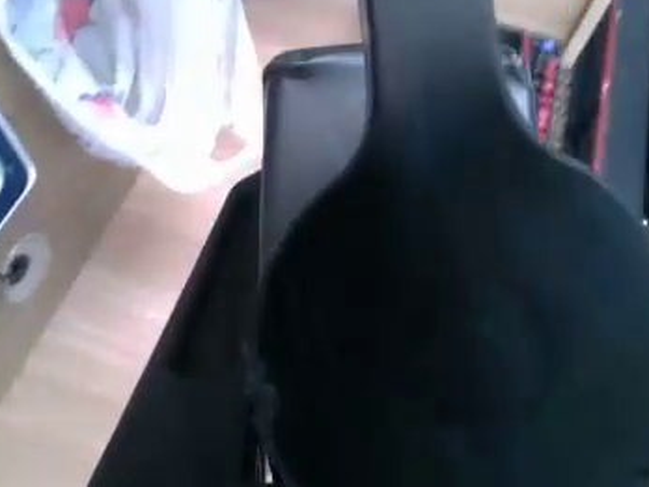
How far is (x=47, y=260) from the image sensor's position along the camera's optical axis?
1.642ft

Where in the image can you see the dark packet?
(301, 112)

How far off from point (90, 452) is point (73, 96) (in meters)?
0.28

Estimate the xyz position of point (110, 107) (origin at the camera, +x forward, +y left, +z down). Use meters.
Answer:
(0.448, 0.159, -0.102)

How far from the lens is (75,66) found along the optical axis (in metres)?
0.43

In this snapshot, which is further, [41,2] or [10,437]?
[10,437]

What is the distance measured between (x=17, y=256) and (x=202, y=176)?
0.510 ft

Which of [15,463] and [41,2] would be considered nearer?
[41,2]

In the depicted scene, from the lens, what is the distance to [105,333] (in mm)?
527

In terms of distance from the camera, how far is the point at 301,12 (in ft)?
2.44

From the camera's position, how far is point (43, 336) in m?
0.52

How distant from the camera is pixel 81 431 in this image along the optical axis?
48.7cm

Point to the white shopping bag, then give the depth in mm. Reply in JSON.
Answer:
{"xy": [122, 28], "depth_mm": 478}

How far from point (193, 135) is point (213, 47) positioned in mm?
74

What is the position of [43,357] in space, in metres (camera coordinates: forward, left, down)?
(0.513, 0.237, 0.096)

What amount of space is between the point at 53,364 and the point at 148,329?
3.23 inches

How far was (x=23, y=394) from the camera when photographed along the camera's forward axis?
1.628 feet

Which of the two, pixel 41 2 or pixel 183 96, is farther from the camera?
pixel 183 96

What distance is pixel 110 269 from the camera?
557mm
